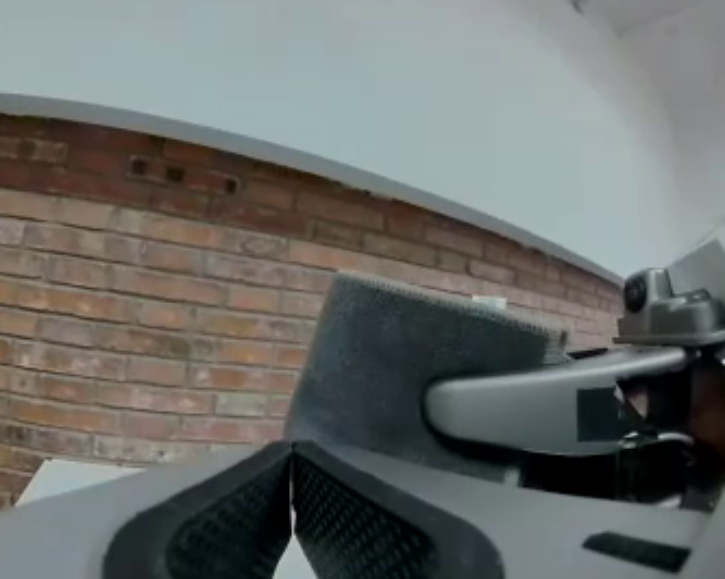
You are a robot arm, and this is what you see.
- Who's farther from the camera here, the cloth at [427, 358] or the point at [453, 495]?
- The cloth at [427, 358]
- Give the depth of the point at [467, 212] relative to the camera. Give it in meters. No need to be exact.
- 0.82 m
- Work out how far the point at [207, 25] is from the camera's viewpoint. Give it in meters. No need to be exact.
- 0.46 m
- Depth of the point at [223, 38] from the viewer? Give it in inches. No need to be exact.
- 19 in
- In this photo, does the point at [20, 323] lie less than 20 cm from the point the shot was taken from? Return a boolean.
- False
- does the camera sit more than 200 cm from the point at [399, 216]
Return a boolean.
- False
